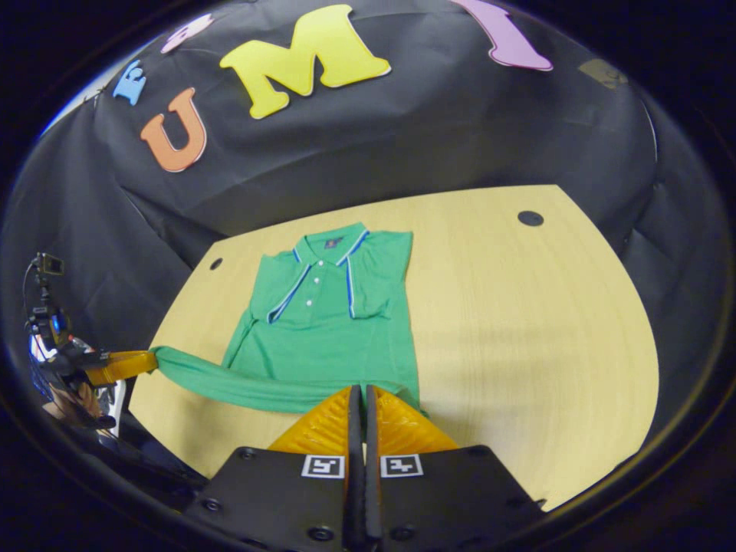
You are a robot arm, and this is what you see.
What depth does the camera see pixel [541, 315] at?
~27 centimetres.
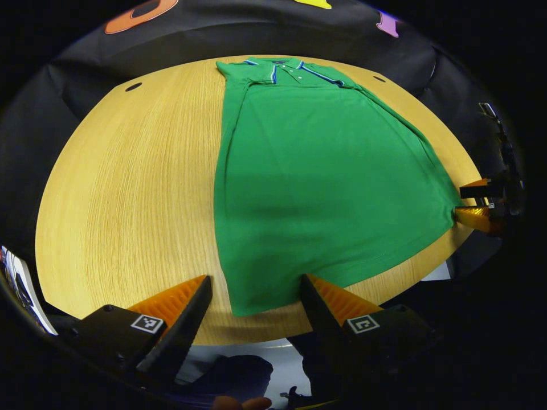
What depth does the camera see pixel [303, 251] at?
~15 centimetres.
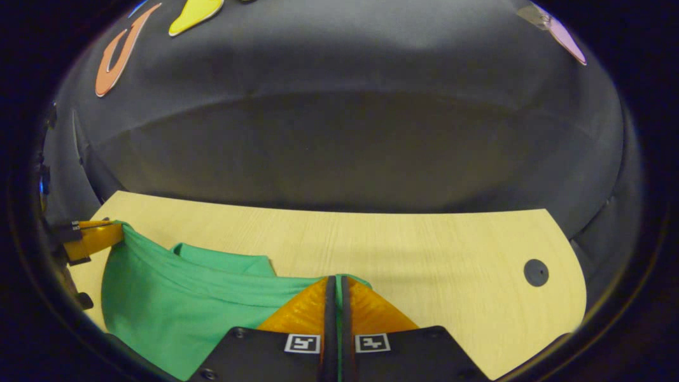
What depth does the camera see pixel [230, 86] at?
~19 centimetres.
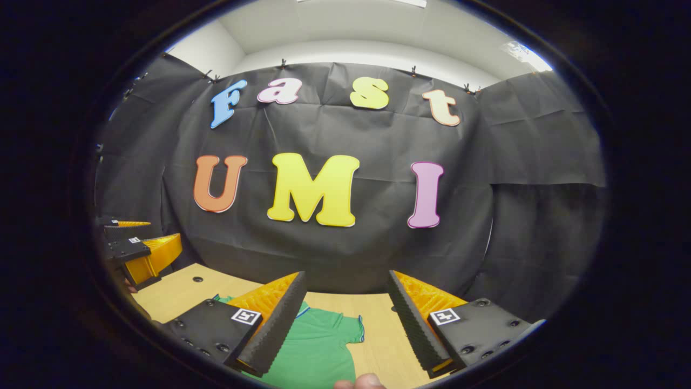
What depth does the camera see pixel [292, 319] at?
~9 centimetres.
